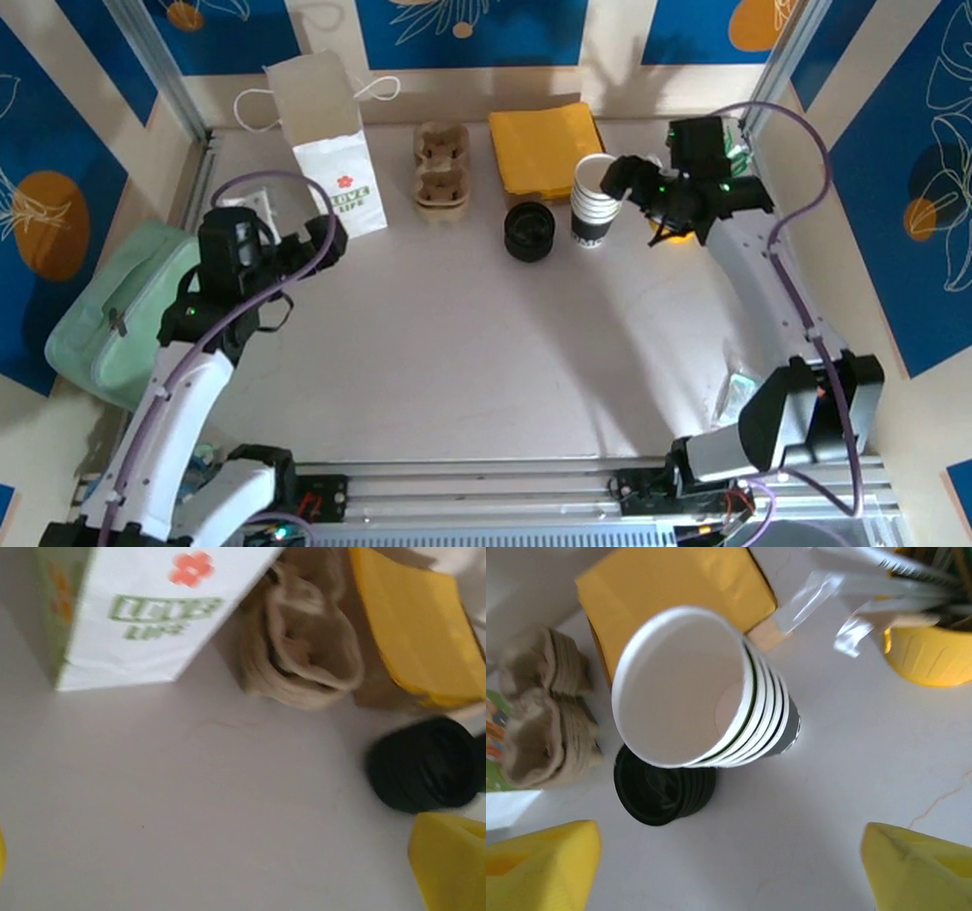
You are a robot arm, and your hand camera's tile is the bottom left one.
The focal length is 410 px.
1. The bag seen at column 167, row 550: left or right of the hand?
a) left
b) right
a) left
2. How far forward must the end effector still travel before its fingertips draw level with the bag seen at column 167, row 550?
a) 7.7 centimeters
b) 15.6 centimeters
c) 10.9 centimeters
b) 15.6 centimeters
